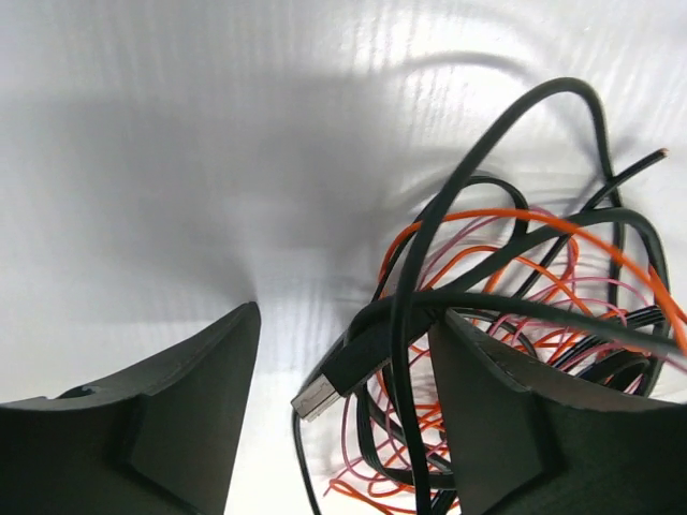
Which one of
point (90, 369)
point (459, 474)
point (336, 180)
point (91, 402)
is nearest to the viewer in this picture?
point (91, 402)

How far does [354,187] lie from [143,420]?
0.09 m

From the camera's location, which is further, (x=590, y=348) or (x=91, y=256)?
(x=590, y=348)

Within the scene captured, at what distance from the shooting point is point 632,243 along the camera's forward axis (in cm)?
16.0

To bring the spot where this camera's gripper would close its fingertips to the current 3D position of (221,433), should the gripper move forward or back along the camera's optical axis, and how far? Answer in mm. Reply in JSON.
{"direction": "back", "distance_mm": 41}

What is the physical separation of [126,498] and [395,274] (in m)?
0.10

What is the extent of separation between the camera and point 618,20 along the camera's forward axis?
4.68 inches

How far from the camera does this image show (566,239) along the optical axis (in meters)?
0.15

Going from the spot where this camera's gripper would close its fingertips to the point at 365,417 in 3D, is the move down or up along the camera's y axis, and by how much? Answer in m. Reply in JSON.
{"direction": "down", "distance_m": 0.045}

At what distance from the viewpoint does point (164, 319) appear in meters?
0.15

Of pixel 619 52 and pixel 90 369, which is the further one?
pixel 90 369

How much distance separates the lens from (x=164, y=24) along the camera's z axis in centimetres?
10.4

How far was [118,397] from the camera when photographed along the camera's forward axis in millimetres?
68

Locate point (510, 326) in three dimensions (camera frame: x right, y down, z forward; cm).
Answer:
(6.5, 2.5, 16.5)

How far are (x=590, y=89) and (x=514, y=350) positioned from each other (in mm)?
85

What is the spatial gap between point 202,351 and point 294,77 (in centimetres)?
7.6

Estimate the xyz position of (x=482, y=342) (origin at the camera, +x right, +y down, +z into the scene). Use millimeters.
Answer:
(34, 20, 104)

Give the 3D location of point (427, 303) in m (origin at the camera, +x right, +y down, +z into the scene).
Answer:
(0.026, 0.012, 0.133)

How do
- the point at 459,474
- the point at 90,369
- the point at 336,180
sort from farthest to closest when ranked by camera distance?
the point at 90,369 > the point at 336,180 > the point at 459,474

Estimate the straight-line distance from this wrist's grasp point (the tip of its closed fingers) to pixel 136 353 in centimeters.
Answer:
7.7

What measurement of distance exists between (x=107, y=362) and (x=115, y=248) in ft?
0.16

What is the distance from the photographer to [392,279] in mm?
151

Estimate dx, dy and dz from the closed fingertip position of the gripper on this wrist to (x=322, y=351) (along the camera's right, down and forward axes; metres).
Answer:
(-0.007, 0.017, 0.016)

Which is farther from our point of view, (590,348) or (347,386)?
(590,348)

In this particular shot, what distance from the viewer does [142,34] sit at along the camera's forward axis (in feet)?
0.34

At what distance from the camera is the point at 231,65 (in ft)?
0.36
